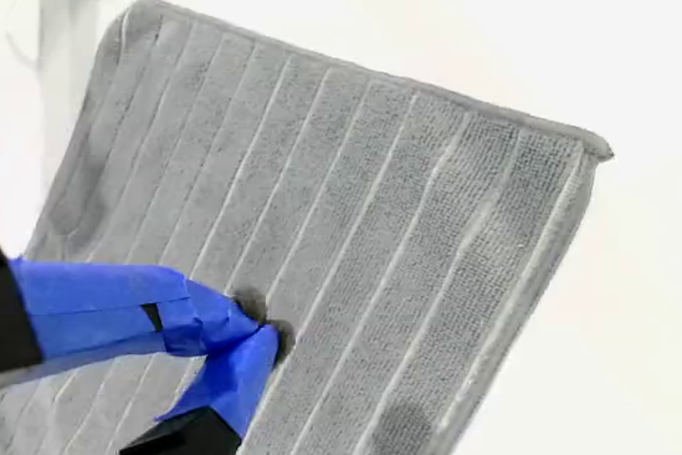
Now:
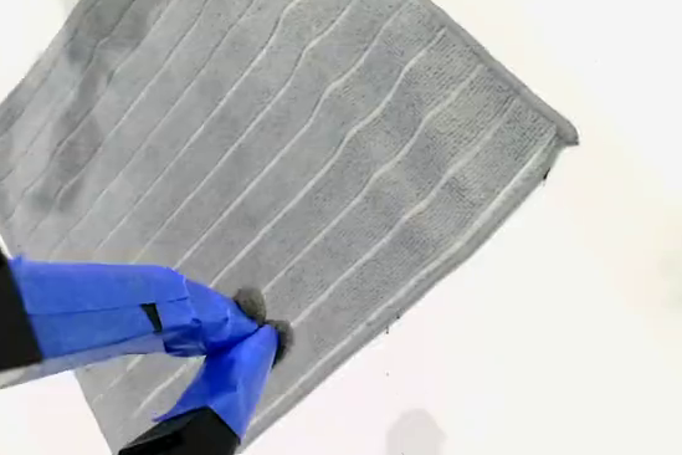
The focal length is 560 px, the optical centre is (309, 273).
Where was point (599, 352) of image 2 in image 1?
out of view
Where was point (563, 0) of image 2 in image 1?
out of view
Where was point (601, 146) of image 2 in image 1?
out of view
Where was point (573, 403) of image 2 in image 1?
out of view
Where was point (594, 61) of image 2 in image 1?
out of view
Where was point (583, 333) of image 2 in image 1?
out of view
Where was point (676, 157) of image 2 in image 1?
out of view
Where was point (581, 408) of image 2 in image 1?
out of view
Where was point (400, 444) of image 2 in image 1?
out of view
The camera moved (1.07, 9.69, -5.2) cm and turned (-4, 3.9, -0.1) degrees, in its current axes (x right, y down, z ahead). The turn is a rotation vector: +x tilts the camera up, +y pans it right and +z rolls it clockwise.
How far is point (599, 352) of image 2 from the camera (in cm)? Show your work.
Same point in image 1: out of view, so can't triangulate
Depth ≈ 20.3 cm
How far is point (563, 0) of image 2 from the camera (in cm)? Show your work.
Same point in image 1: out of view, so can't triangulate
Depth ≈ 21.2 cm
